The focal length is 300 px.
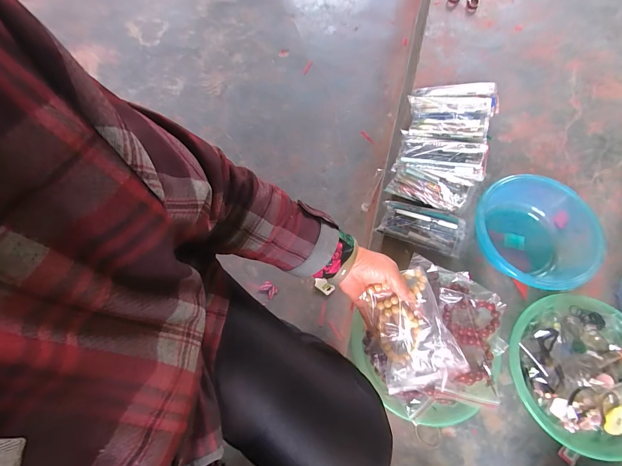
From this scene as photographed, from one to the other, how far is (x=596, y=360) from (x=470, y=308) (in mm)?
211

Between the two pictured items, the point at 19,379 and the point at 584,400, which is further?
the point at 584,400

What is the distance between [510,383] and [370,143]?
685 mm

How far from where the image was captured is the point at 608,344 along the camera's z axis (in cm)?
51.1

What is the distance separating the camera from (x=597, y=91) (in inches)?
30.52

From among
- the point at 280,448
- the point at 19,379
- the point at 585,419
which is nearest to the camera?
the point at 19,379

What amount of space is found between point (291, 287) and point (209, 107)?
613 mm

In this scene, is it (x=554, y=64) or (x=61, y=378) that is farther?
(x=554, y=64)

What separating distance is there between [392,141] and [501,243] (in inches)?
16.72

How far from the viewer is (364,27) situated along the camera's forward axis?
3.572ft

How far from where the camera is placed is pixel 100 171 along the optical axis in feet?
0.480

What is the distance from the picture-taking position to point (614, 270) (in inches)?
24.63

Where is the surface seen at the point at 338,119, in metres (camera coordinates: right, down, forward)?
(0.089, -0.367, 0.983)

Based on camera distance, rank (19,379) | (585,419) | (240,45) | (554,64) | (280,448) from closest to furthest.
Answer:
(19,379), (280,448), (585,419), (554,64), (240,45)

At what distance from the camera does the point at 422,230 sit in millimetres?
613

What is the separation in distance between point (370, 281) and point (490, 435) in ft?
1.189

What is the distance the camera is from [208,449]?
0.303 m

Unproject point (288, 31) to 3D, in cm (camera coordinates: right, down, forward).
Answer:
(-7.7, -69.4, 104.6)

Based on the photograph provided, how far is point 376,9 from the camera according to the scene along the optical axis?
110.2 cm

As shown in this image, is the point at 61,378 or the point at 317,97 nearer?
the point at 61,378

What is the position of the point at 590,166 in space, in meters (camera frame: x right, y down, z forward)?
(0.639, -0.151, 0.693)

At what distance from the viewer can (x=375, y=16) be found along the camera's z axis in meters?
1.093

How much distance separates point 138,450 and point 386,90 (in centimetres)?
108.8
